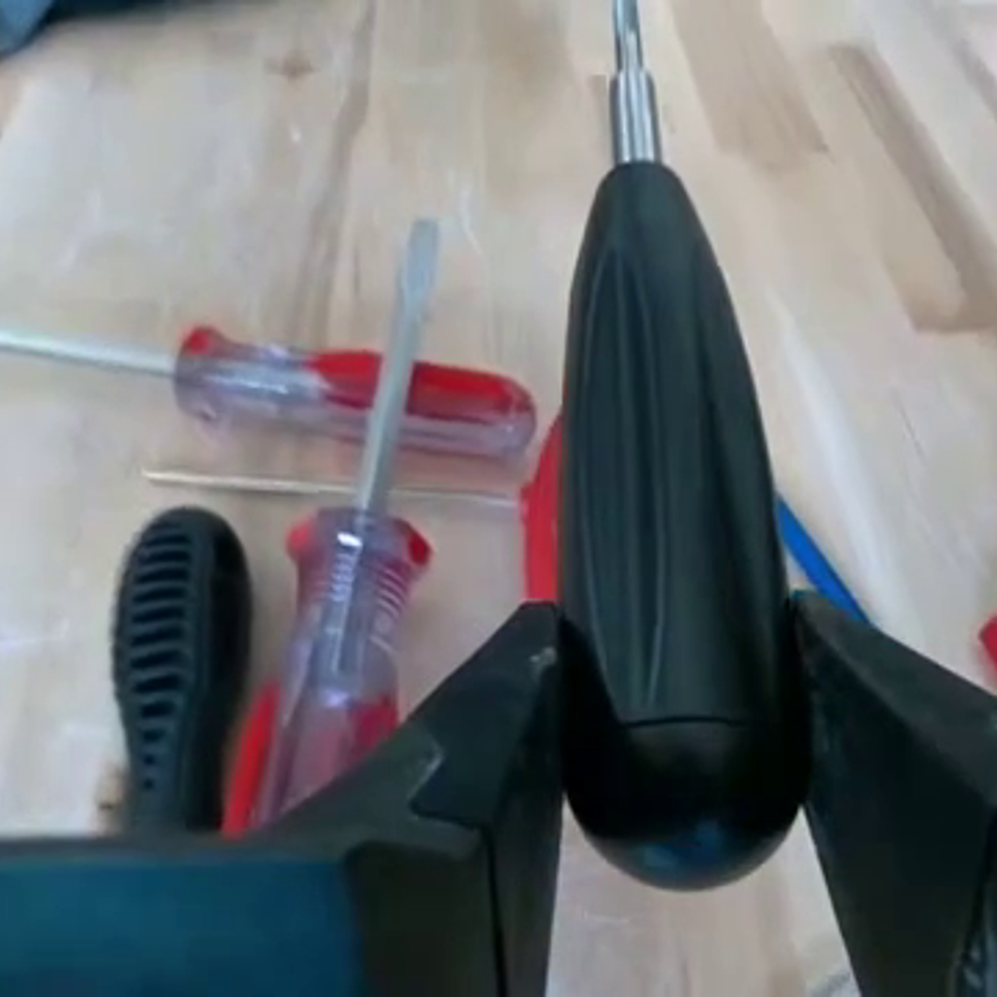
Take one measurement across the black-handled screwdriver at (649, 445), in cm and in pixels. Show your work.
Real size ≈ 2.5 cm
Edge pixels: (567, 448), (766, 442)
Size in pixels = sqrt((766 - 567)^2 + (448 - 442)^2) = 199 px
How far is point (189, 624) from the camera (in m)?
0.182
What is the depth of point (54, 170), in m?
0.314
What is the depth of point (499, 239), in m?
0.300
